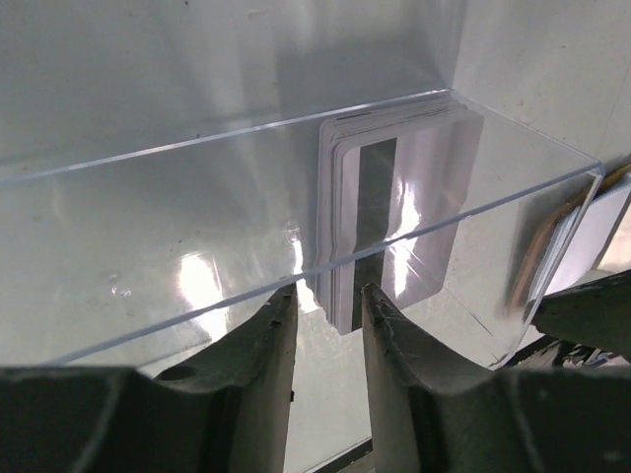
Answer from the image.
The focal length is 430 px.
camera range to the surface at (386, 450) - 7.8 centimetres.
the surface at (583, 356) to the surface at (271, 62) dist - 44.4 centimetres.
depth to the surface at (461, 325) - 27.9 centimetres.
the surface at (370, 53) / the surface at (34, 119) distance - 9.2 centimetres.
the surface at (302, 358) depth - 21.3 centimetres.
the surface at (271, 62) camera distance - 11.8 centimetres.
